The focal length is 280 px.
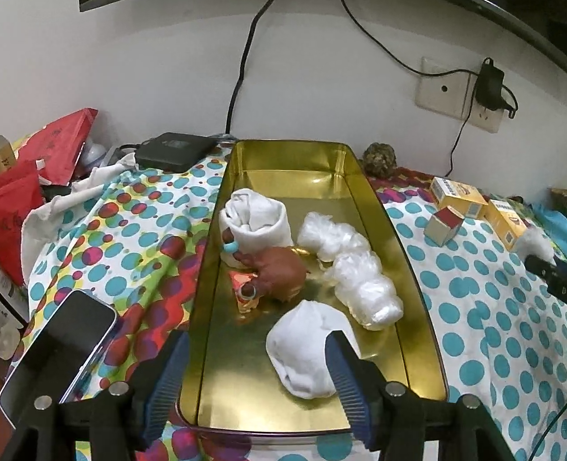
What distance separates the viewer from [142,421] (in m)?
0.055

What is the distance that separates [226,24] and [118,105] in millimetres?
262

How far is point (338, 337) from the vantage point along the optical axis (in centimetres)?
10.4

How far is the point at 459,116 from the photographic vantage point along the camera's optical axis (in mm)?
359

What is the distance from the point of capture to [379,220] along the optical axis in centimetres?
25.2

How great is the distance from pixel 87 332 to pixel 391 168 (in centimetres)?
42.1

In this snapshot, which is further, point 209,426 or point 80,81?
point 80,81

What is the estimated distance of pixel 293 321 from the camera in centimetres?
15.8

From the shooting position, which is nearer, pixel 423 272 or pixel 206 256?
pixel 206 256

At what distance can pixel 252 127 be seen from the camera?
44.7 cm

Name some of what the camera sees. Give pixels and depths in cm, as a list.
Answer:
- rolled white sock [256,222]: 21.6 cm
- long gold tin tray [360,175]: 30.4 cm
- brown toy [276,273]: 20.0 cm
- phone [60,349]: 15.6 cm

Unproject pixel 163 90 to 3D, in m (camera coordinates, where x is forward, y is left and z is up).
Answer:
(0.409, 0.204, 0.255)

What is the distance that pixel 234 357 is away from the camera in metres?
0.182

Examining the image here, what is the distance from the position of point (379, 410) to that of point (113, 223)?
1.092ft

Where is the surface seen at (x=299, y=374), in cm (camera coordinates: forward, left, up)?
(15.0, -1.1, -8.6)

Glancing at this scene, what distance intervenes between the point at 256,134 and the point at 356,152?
172 mm

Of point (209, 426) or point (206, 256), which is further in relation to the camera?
point (206, 256)

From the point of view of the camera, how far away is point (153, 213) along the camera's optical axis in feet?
1.022
